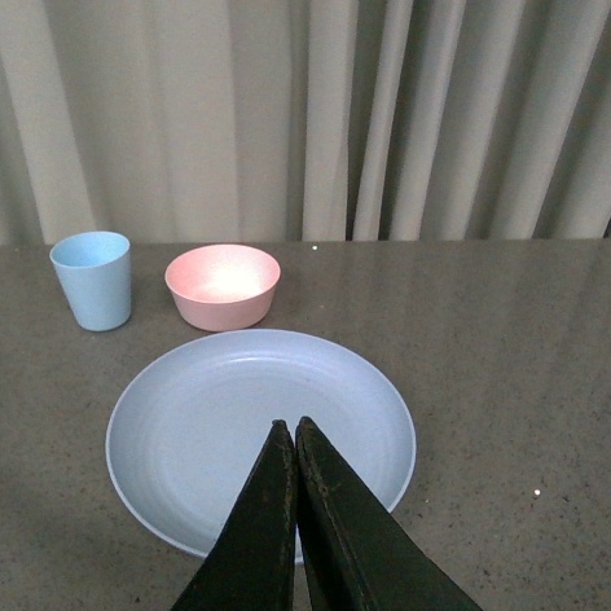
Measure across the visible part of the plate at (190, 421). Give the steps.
Actual size ≈ 22.0 cm
Edge pixels: (108, 470), (400, 398)
Apparent size = √((400 - 108)² + (470 - 398)²) = 301 px
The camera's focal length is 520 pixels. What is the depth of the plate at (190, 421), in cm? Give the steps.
Distance from the camera = focal length · actual size / apparent size = 520 · 22.0 / 301 = 38.0 cm
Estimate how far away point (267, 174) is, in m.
0.66
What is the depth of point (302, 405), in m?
0.43
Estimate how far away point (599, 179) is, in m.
0.64
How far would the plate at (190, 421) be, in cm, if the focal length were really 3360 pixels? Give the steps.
Distance from the camera = focal length · actual size / apparent size = 3360 · 22.0 / 301 = 245.6 cm
